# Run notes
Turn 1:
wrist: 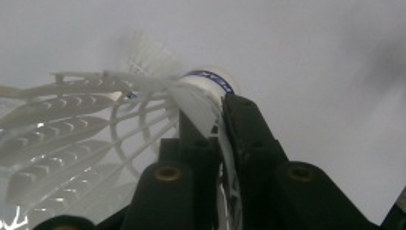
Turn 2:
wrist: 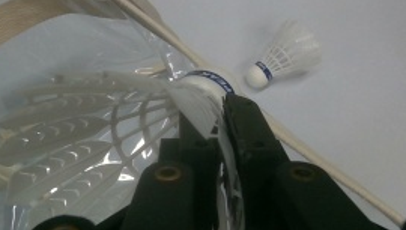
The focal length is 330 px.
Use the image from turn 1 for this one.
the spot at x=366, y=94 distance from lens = 44.0 centimeters
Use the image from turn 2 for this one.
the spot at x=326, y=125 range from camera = 38.7 centimeters
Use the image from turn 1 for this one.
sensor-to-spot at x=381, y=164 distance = 41.4 centimeters
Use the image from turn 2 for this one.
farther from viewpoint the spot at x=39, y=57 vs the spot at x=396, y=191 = the spot at x=396, y=191
